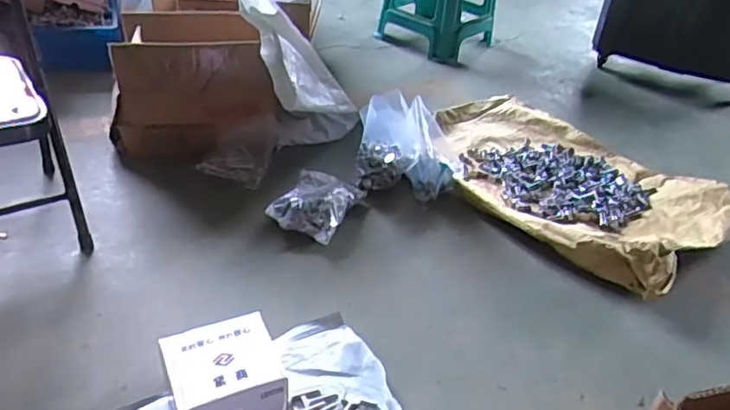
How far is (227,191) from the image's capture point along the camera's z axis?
49.57 inches

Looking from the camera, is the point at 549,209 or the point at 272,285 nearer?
the point at 272,285

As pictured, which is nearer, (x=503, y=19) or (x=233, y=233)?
(x=233, y=233)

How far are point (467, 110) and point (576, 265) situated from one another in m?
0.655

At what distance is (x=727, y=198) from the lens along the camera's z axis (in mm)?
1216

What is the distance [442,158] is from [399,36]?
2.934ft

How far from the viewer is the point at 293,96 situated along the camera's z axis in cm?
123.6

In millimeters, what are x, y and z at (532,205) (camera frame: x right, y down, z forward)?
(376, 1, 1300)

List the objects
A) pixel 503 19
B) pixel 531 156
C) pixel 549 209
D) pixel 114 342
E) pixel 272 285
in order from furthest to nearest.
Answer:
pixel 503 19 → pixel 531 156 → pixel 549 209 → pixel 272 285 → pixel 114 342

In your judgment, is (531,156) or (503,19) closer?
(531,156)

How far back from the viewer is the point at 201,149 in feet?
4.363

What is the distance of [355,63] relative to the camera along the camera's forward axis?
2010 millimetres

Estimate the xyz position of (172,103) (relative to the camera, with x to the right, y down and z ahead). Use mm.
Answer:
(-429, -226, 1287)

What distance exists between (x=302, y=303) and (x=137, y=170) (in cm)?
54.7

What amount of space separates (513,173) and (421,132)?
0.901 feet

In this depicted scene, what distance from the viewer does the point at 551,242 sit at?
1161 mm

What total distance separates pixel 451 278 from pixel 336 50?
118.2 cm

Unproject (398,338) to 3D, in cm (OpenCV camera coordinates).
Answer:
(5.4, 21.8, 94.4)

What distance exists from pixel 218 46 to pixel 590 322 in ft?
3.089

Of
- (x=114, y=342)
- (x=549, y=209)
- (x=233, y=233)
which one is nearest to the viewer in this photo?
(x=114, y=342)

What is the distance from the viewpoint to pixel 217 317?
95.6cm

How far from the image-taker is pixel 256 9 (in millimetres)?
1223

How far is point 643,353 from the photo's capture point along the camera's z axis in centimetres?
99.2
